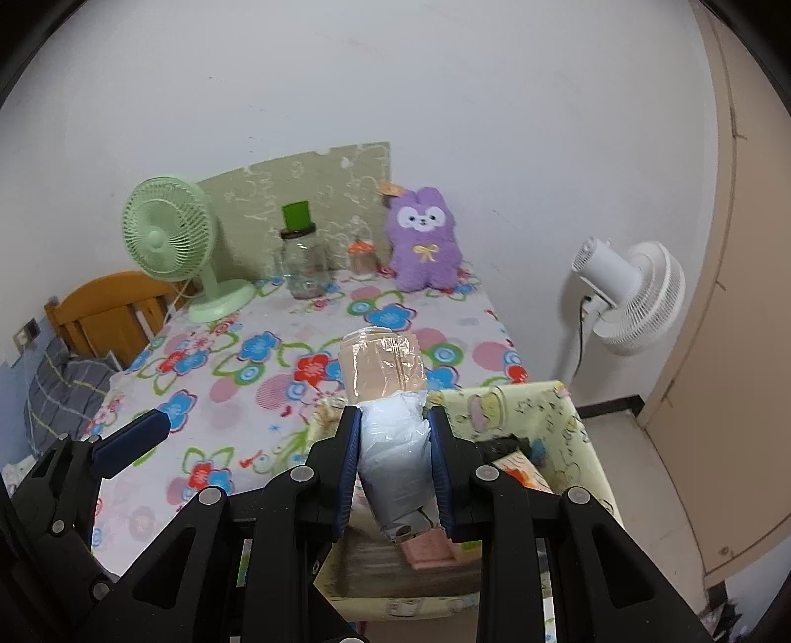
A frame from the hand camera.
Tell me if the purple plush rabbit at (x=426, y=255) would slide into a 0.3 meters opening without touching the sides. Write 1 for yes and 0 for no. 1
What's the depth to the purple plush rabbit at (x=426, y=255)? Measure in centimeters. approximately 53.7 centimeters
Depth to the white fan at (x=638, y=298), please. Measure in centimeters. approximately 48.9 centimeters
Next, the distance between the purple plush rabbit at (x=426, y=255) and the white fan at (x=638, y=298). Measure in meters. approximately 0.468 meters
